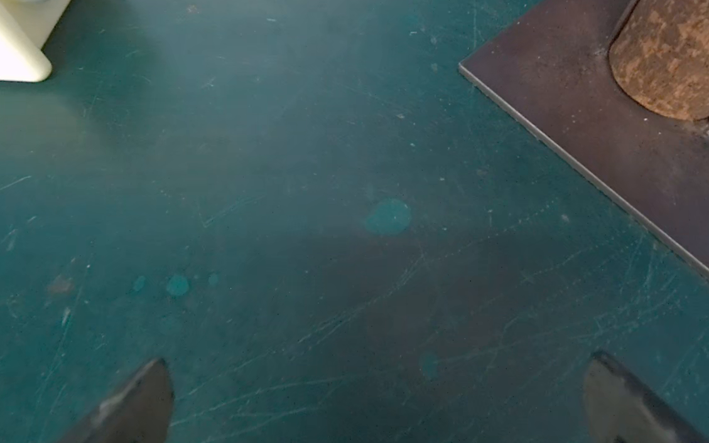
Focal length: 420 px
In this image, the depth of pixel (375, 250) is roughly 181 mm.
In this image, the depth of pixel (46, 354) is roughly 165 mm.
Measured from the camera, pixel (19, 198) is 190 mm away.
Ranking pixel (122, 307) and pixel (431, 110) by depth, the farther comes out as pixel (431, 110).
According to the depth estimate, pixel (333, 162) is 198 mm from the camera.
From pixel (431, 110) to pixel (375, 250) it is 77 mm.
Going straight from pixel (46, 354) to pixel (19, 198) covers 69 mm.
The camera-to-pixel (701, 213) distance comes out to 185 mm.
